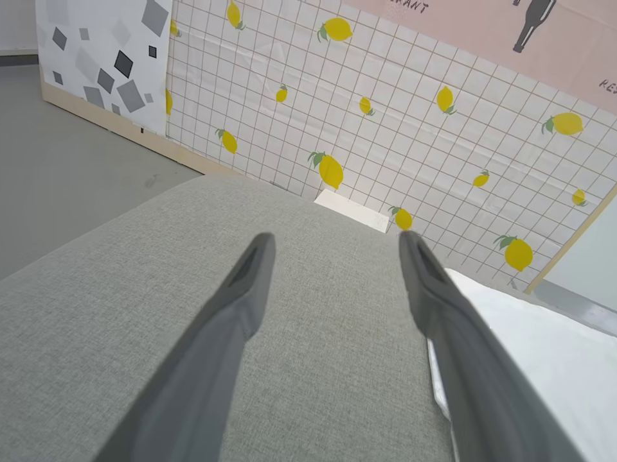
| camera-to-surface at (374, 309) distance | 29.6 centimetres. |
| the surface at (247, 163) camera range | 99.5 centimetres. |
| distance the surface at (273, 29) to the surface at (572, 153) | 78.3 centimetres. |
